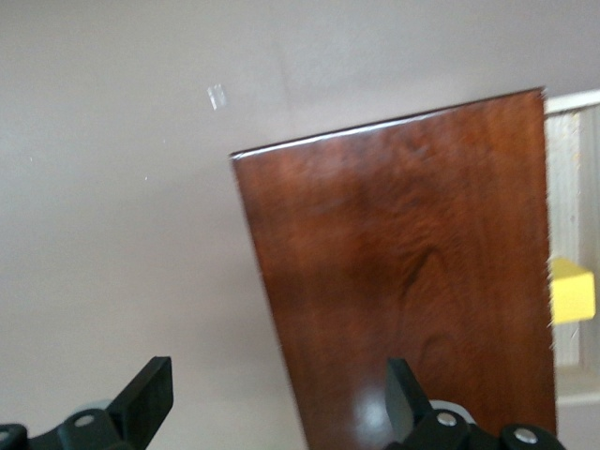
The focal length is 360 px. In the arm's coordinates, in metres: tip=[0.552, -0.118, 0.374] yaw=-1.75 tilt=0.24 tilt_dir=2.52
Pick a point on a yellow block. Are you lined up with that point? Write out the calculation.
Yellow block: pixel (572, 285)
Spot straight below the gripper: (311, 240)
Gap right in the image ≈ 0.256 m
Gap up in the image ≈ -0.057 m
Image right, in the arm's axes = (cos(yaw), sin(yaw)) = (cos(-1.75), sin(-1.75)) = (-0.178, -0.984)
Image up, in the arm's axes = (-sin(yaw), cos(yaw)) = (0.984, -0.178)
Move = gap right * image right + gap up * image up = 0.256 * (-0.178, -0.984) + (-0.057) * (0.984, -0.178) = (-0.102, -0.242) m
Goal = tip + move = (0.552, -0.118) + (-0.102, -0.242) = (0.450, -0.360) m
Length of the move = sqrt((-0.102)^2 + (-0.242)^2) = 0.263 m
Lined up (within 0.02 m)? 0.263 >= 0.02, so no
